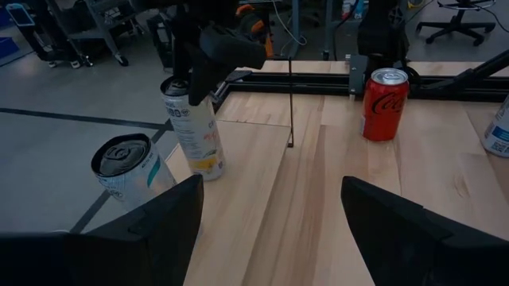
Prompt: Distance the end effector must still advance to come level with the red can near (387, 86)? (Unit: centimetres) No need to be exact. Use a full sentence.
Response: The axial distance from the jaws to the red can near (387, 86) is 31 centimetres.

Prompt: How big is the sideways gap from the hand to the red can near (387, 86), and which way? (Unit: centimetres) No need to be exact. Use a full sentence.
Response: Laterally, the red can near (387, 86) lies away from the gripper tips by 20 centimetres right.

